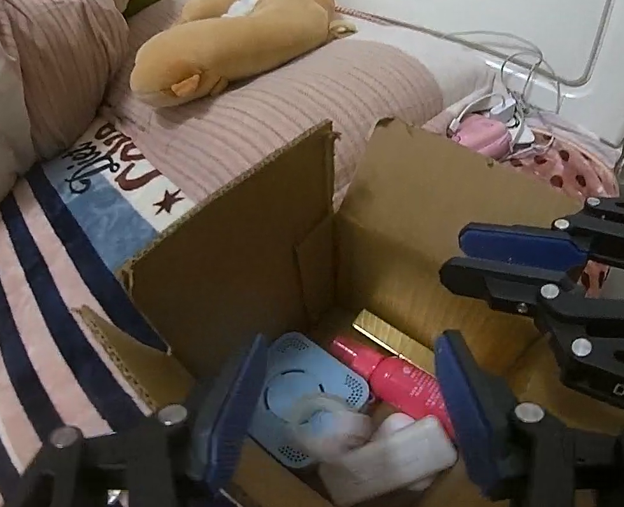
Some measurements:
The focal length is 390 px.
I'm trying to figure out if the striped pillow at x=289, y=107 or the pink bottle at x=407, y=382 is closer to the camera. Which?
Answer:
pink bottle
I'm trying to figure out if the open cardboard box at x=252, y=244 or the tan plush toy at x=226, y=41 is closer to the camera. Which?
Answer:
open cardboard box
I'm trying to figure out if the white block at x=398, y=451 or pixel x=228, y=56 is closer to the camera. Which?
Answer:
white block at x=398, y=451
